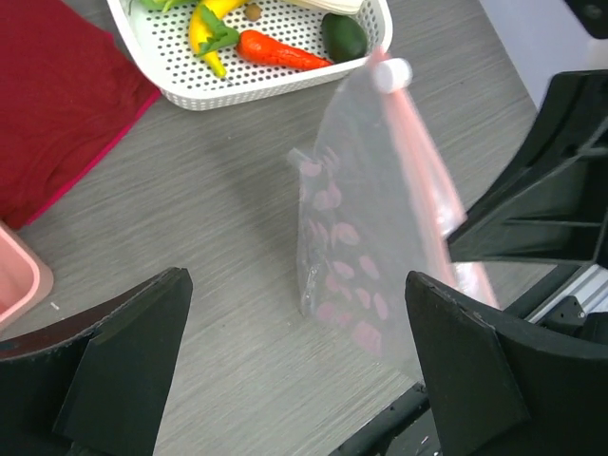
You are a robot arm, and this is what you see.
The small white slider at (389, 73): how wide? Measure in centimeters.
1.9 cm.
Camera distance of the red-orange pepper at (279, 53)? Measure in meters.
0.516 m.
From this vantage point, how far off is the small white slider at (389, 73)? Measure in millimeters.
175 mm.
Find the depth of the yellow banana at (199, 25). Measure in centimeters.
48.6 cm.
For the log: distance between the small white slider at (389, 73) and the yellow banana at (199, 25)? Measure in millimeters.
409 mm.
